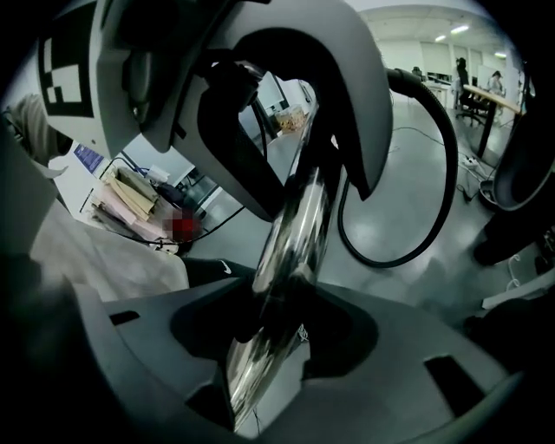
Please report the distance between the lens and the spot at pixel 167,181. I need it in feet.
6.0
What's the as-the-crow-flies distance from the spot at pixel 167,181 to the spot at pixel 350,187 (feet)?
8.7
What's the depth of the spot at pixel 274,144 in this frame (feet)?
9.0
